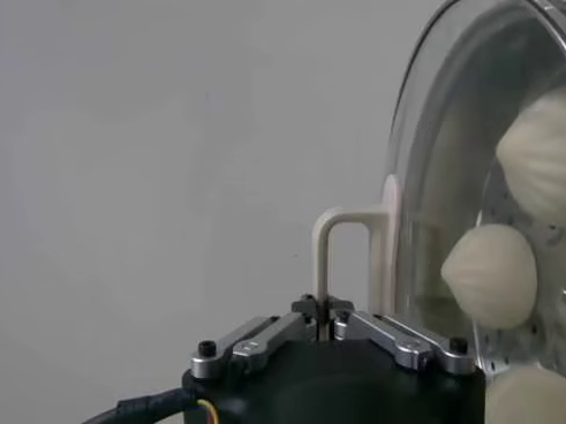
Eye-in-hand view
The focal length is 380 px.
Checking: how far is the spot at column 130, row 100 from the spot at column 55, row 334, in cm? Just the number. 38.9
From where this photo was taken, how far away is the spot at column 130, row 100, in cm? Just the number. 56.4
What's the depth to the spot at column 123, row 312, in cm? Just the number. 60.2
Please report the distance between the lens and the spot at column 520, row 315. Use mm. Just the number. 262
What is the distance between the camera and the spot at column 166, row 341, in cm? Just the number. 60.0
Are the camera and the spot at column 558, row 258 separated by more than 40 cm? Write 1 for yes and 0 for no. 0
